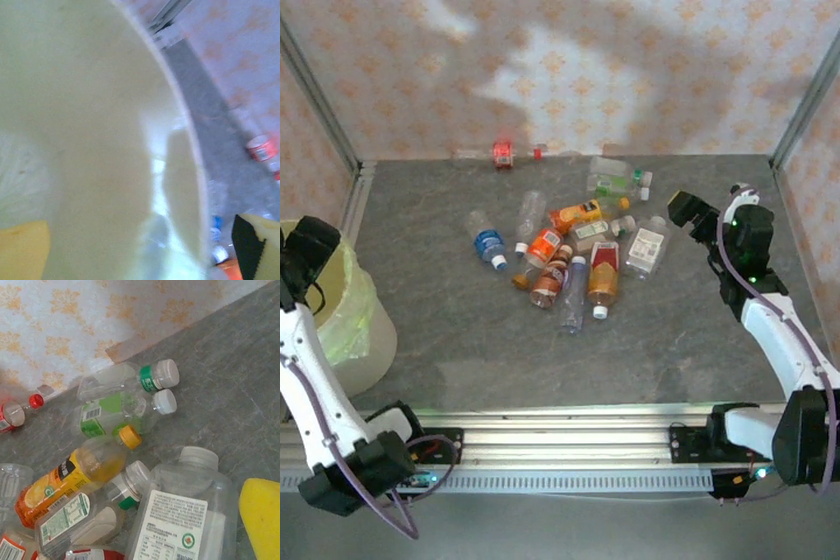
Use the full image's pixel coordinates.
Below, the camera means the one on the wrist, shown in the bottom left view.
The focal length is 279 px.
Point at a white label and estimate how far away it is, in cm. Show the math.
Pixel: (183, 518)
Opposite edges: (142, 523), (201, 536)
Size in the image = sqrt((201 - 142)^2 + (536 - 523)^2) = 60 px
Physical size: about 5.8 cm
Depth = focal length * physical size / size in the image = 279 * 5.8 / 60 = 27.0 cm
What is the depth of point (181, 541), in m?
0.25
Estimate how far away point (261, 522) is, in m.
0.08
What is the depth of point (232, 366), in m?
0.38
